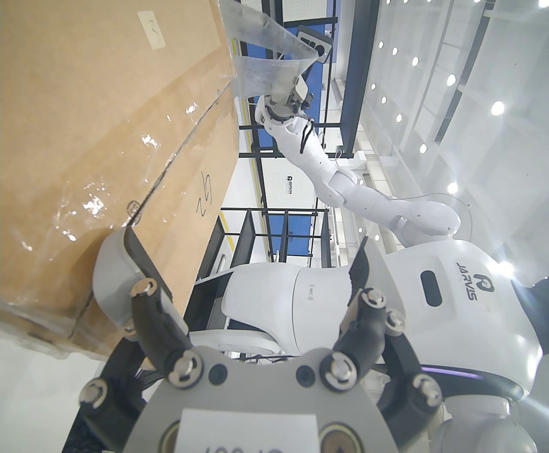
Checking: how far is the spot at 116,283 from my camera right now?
Maybe 0.08 meters.
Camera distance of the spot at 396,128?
I'd say 4.84 meters.
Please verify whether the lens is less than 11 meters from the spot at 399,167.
yes
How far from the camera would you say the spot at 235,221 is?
Maybe 2.67 meters.
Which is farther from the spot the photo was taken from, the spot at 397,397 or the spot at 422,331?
The spot at 422,331 lies farther out.
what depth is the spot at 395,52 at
Somewhere near 4.46 meters.
